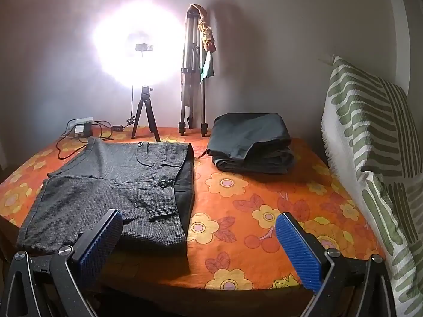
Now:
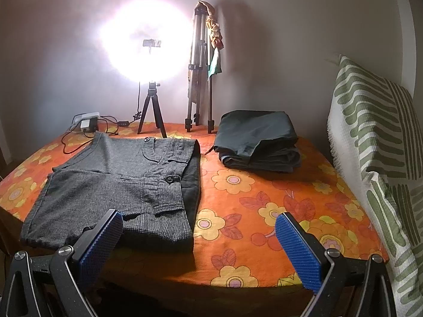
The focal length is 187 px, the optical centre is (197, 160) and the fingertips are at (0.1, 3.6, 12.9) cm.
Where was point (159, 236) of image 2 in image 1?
[152, 241]
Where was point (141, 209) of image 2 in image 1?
[135, 214]
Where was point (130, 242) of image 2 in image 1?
[124, 246]
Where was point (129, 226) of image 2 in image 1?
[122, 231]
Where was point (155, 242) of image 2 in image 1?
[149, 246]
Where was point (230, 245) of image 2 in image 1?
[224, 249]
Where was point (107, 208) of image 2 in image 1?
[103, 212]
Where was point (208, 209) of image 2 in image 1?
[202, 213]
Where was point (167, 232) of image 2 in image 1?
[160, 237]
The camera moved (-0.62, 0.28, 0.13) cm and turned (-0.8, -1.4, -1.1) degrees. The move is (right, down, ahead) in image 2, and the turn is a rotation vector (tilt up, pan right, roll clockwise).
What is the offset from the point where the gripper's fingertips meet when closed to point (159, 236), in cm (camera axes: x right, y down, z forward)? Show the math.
In image 1: (152, 241)
Lens distortion: small
Corrected for the turn = (152, 241) rotated by (0.8, 1.4, 1.1) degrees = (156, 237)
Parallax in x = 156 - 159 = -3 px, too small to triangulate
Estimated depth: about 25.9 cm
Right of the camera: about -5.7 cm
Down from the camera: about 11.5 cm
From the fingertips = (right, down, depth) - fingertips = (-5.7, 11.5, 25.9) - (0.1, 3.6, 12.9) = (-5.8, 7.9, 13.0) cm
Between the fingers? no
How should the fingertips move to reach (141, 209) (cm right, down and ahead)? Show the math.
In image 1: (135, 214)
Lens distortion: small
Corrected for the turn = (135, 214) rotated by (0.8, 1.4, 1.1) degrees = (139, 210)
Parallax in x = 139 - 141 = -2 px, too small to triangulate
Estimated depth: about 33.3 cm
Right of the camera: about -10.6 cm
Down from the camera: about 9.2 cm
From the fingertips = (right, down, depth) - fingertips = (-10.6, 9.2, 33.3) - (0.1, 3.6, 12.9) = (-10.7, 5.6, 20.4) cm
Between the fingers? no
